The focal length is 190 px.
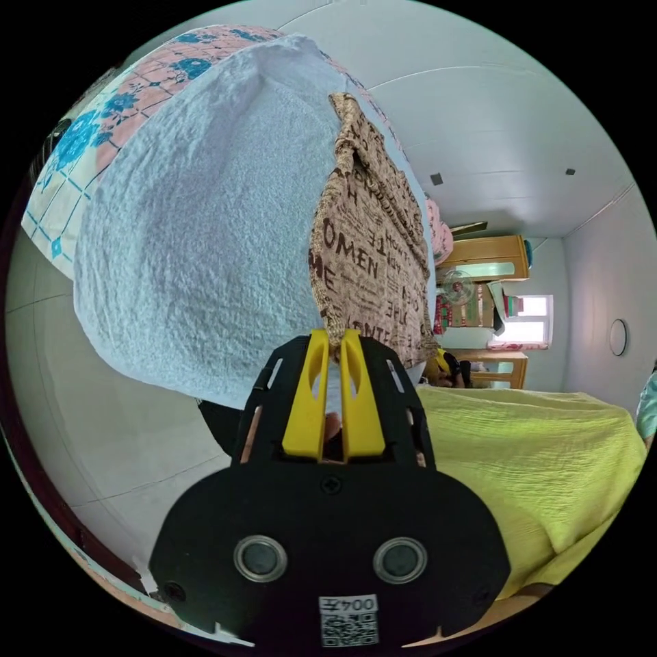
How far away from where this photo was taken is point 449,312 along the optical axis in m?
2.981

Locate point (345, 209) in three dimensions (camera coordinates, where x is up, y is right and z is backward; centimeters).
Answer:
(22.4, 2.7, -30.6)

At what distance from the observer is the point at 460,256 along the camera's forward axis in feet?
9.058

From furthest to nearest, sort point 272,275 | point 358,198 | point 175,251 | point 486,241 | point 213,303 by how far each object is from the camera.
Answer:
point 486,241, point 358,198, point 272,275, point 213,303, point 175,251

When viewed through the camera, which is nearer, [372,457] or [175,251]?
[372,457]

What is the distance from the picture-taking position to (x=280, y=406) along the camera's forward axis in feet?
0.244

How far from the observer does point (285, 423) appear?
69mm

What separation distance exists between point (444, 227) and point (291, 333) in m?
2.850

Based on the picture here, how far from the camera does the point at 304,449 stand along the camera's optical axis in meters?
0.061

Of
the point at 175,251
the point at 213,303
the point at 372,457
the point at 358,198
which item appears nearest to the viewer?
the point at 372,457

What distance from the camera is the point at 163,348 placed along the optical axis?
0.124m

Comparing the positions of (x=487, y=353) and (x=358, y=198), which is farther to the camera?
(x=487, y=353)

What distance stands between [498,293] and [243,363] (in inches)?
144.48

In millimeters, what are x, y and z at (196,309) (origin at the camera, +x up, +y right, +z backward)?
(22, -114, -142)

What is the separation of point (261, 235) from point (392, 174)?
1.886ft

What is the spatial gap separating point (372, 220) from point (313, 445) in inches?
18.17

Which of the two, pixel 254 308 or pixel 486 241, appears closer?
pixel 254 308

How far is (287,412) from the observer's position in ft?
0.238

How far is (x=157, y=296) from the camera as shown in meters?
0.112

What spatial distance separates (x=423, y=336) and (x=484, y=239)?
3.181 m

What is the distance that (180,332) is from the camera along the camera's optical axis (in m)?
0.132

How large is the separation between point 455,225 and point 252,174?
11.516ft

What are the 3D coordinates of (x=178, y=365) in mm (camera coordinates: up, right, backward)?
(-26, -132, -137)
